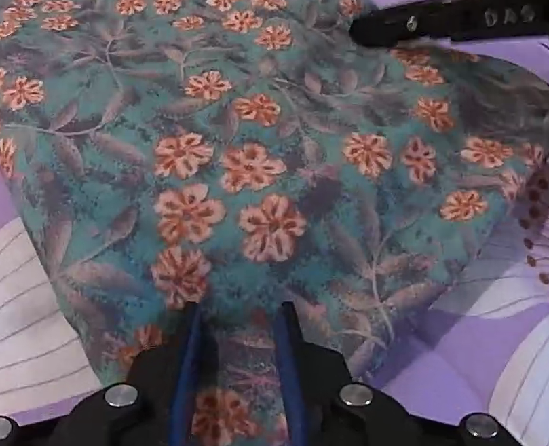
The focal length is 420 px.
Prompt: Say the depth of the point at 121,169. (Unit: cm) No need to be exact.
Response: Around 13 cm

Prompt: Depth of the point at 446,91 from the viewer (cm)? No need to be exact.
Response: Around 17 cm

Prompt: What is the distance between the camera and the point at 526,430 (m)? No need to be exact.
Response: Around 0.11 m

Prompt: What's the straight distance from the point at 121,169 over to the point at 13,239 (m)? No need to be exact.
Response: Around 0.05 m

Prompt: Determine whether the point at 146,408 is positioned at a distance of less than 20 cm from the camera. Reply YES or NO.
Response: YES

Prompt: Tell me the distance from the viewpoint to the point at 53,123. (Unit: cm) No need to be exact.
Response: Around 13 cm

